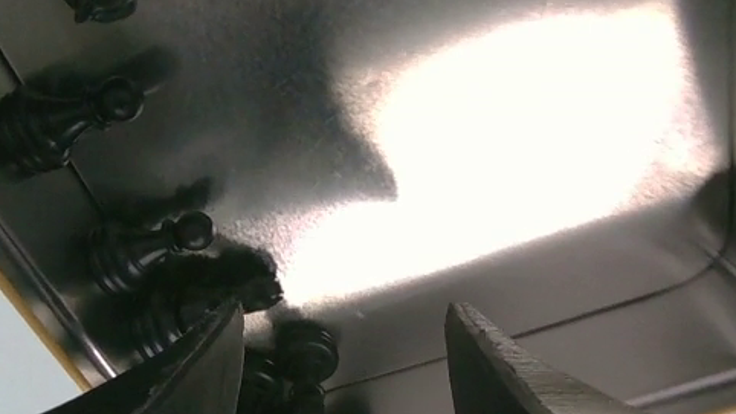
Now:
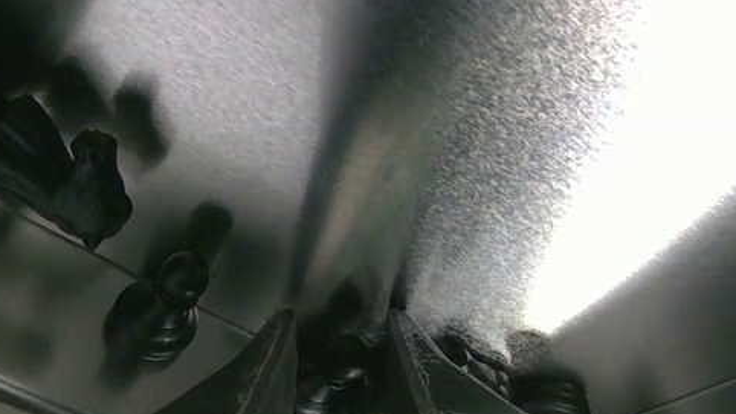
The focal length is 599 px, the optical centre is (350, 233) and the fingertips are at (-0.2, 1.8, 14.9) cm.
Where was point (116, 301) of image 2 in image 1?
[4, 97]
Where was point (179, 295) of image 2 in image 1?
[110, 110]
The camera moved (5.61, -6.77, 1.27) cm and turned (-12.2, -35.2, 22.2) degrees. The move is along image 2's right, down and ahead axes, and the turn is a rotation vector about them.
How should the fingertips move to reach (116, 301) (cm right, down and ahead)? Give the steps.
Same point in image 1: (4, 97)
Lens distortion: small
Without the rotation = (4, 97) rotated by (12.2, 35.2, -22.2) degrees = (346, 49)
Disparity in y = 49 - 301 = -252 px
Pixels from centre = 49 - 233 = -184 px
Depth = (focal length * move down - pixels from centre * move ahead) / disparity = (599 * (-6.77) - (-184) * 1.27) / (-252) = (-4055.23 - (-233.68)) / (-252) = -3821.55 / (-252) = 15.2 cm
Right of the camera = (x - centre x) * depth / focal length = (116 - 350) * 15.2 / 599 = -5.9 cm
Down from the camera = (y - centre y) * depth / focal length = (301 - 233) * 15.2 / 599 = 1.7 cm
Offset = (right, down, depth) - fingertips = (-5.9, 1.7, 15.2) - (-0.2, 1.8, 14.9) = (-5.7, -0.1, 0.3) cm
If I closed now, would that point be between the fingertips? no
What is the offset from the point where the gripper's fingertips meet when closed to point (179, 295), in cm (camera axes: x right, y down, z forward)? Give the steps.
Same point in image 1: (110, 110)
Lens distortion: small
Without the rotation = (110, 110) rotated by (12.2, 35.2, -22.2) degrees = (428, 12)
Disparity in y = 12 - 295 = -283 px
Pixels from centre = 12 - 233 = -221 px
Depth = (focal length * move down - pixels from centre * move ahead) / disparity = (599 * (-6.77) - (-221) * 1.27) / (-283) = (-4055.23 - (-280.67)) / (-283) = -3774.56 / (-283) = 13.3 cm
Right of the camera = (x - centre x) * depth / focal length = (179 - 350) * 13.3 / 599 = -3.8 cm
Down from the camera = (y - centre y) * depth / focal length = (295 - 233) * 13.3 / 599 = 1.4 cm
Offset = (right, down, depth) - fingertips = (-3.8, 1.4, 13.3) - (-0.2, 1.8, 14.9) = (-3.6, -0.4, -1.6) cm
If I closed now, would that point be between the fingertips? maybe
